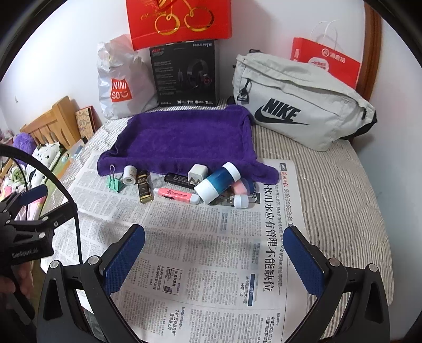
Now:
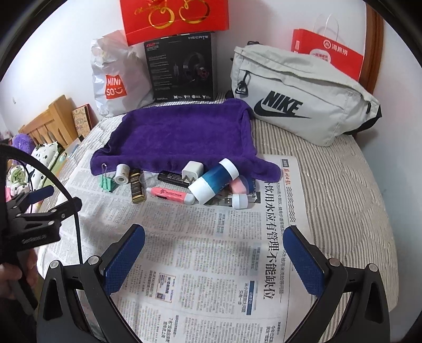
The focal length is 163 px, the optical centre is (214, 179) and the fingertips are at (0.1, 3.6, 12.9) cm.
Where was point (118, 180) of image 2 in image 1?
[126, 181]
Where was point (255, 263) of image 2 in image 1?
[256, 258]
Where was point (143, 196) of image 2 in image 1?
[151, 197]
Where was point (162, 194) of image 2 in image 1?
[169, 195]
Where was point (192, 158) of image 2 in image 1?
[196, 161]
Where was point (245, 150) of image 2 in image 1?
[246, 154]
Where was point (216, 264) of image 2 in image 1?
[220, 259]
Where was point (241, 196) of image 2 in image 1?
[242, 196]
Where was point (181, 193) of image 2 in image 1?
[187, 194]
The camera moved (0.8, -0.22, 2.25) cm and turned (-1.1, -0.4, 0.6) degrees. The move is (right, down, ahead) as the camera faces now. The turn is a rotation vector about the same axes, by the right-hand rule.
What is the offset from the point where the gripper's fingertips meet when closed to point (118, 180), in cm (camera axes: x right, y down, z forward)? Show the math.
Match in image 1: (126, 181)
Lens distortion: too large to triangulate
Depth ≈ 27.9 cm
Right of the camera ≈ -18.9 cm
Down from the camera ≈ 0.3 cm
From the fingertips = (right, down, depth) - fingertips = (-18.9, 0.3, 27.9) - (0.1, 3.6, 12.9) = (-19.0, -3.3, 15.0) cm
Between the fingers? no
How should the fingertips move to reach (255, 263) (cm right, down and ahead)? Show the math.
Match in image 1: (256, 258)
Lens distortion: too large to triangulate
Depth ≈ 19.1 cm
Right of the camera ≈ 5.5 cm
Down from the camera ≈ 11.2 cm
From the fingertips = (right, down, depth) - fingertips = (5.5, 11.2, 19.1) - (0.1, 3.6, 12.9) = (5.4, 7.6, 6.2) cm
Between the fingers? no
